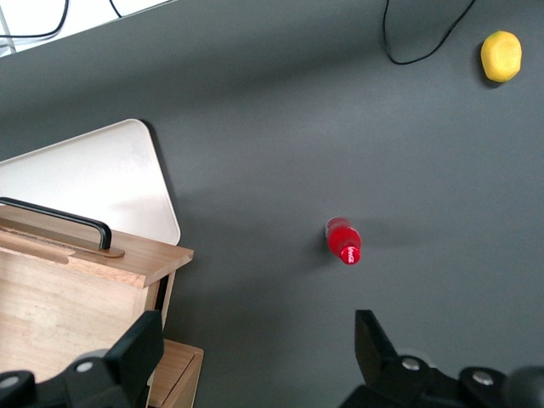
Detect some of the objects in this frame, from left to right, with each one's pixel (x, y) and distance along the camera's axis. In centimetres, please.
wooden box: [63, 299], 46.7 cm
white tray: [112, 175], 65.7 cm
red bottle: [343, 240], 47.6 cm
yellow lemon: [501, 53], 53.5 cm

